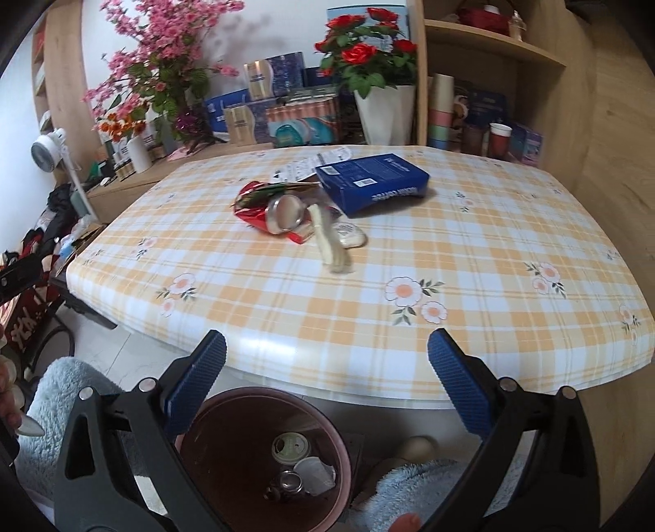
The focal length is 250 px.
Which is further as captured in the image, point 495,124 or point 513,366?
point 495,124

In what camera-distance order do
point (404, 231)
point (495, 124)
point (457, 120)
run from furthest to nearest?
point (457, 120), point (495, 124), point (404, 231)

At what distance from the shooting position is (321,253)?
0.996 feet

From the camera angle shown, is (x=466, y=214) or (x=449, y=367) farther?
(x=466, y=214)

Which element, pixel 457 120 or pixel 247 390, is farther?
pixel 457 120

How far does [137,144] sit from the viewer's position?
2.925 ft

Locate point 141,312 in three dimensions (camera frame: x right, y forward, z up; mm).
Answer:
(-249, 264, -66)

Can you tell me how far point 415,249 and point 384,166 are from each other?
0.17 m

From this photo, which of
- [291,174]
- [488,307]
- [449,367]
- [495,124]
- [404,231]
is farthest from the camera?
[495,124]

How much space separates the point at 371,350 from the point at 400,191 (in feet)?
0.74

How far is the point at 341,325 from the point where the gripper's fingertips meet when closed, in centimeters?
10.1

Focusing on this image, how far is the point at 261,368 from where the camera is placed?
0.21m

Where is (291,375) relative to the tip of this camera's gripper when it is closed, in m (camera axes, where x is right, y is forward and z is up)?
(-0.033, 0.077, -0.063)

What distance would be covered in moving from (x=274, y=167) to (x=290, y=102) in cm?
35.4

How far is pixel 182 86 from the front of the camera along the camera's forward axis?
2.589 feet

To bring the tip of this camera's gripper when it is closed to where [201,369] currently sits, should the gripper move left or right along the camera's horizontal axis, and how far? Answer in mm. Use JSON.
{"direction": "left", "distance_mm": 50}

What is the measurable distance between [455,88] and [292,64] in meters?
0.54

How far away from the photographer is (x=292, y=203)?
1.045 ft

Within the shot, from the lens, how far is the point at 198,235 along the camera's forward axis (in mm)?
367

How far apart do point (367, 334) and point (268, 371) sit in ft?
0.32

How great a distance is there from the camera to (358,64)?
432mm

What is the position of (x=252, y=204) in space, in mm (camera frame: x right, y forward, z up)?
(-97, 309, 75)

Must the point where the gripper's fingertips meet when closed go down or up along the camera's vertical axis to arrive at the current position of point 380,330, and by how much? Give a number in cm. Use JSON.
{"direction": "down", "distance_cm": 2.4}

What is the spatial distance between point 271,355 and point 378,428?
1.642 ft

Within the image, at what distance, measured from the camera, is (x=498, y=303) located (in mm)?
220

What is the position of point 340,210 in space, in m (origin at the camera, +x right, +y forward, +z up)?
(0.019, 0.372, 0.079)

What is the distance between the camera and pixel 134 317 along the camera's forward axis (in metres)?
0.27
